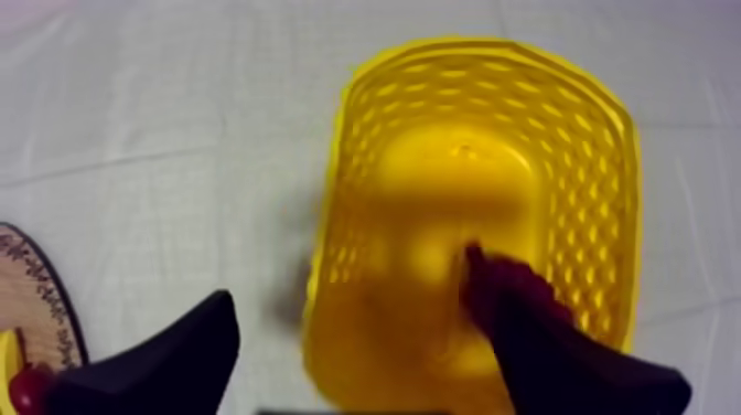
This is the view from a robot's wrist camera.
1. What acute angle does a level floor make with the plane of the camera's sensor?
10°.
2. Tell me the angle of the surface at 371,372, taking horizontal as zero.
71°.
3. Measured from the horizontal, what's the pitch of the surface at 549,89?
87°.
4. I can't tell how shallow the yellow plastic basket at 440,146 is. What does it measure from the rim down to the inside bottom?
0.101m.
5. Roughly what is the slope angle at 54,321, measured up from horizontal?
7°.
